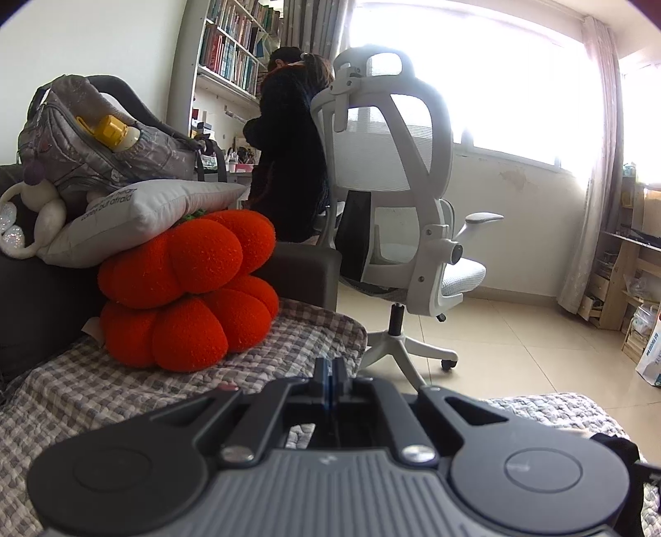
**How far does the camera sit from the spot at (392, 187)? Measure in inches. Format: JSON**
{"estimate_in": 30.8}

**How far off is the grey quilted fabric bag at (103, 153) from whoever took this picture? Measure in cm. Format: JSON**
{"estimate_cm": 40.3}

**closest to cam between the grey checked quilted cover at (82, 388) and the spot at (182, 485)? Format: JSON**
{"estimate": "spot at (182, 485)"}

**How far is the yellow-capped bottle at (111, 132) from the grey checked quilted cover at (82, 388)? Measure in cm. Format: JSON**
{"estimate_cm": 43.3}

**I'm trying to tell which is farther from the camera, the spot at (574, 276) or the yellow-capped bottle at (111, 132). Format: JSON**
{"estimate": "spot at (574, 276)"}

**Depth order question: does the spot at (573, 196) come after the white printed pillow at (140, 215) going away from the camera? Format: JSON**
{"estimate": true}

